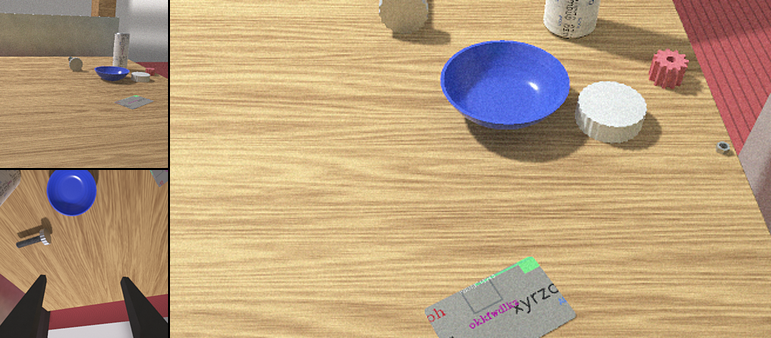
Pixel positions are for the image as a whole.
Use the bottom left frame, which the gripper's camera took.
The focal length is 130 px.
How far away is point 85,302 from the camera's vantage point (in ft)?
2.547

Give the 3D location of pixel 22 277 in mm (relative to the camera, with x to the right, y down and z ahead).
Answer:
(-276, 106, 544)

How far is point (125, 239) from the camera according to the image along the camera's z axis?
0.429 m

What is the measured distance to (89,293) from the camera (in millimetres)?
686

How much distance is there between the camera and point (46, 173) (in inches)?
10.68

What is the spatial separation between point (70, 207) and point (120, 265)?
0.324m

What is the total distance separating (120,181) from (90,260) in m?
0.279

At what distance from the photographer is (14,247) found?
1.359ft

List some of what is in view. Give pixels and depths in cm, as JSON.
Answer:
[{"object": "bolt", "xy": [43, 236], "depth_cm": 34.1}, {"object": "bowl", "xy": [71, 190], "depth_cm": 29.7}]

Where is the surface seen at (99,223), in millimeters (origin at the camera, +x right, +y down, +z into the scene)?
(45, -88, 378)

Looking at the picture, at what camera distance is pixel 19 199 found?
0.995 feet

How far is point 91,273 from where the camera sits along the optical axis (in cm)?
55.4

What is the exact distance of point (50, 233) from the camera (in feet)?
1.267

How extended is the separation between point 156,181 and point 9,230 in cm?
40.8
